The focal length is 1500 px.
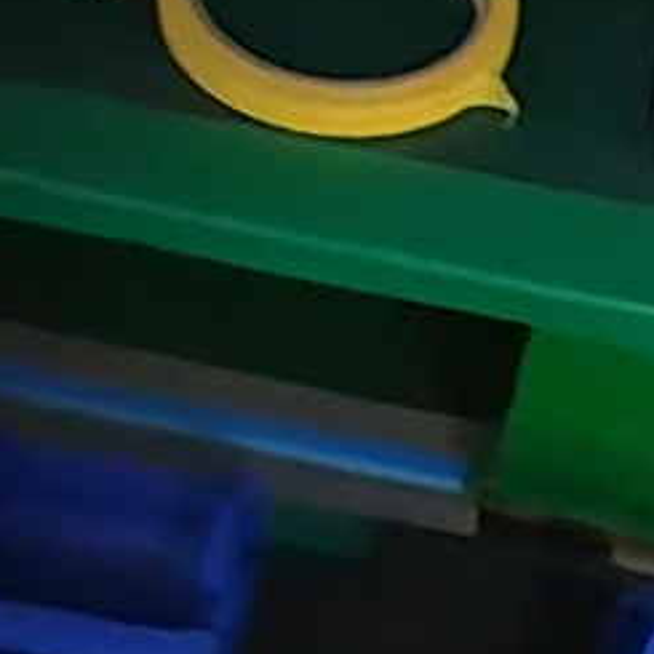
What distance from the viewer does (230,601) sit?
34.0 centimetres

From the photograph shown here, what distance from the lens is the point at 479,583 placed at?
394mm

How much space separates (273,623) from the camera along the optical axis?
38.3 centimetres

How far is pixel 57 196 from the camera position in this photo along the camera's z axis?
14.20 inches

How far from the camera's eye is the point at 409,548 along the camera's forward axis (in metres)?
0.397

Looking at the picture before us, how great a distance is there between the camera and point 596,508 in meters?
0.402

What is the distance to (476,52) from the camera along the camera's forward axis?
36.3cm

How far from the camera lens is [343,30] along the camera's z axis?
0.398m

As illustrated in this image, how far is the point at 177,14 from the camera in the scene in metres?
0.365
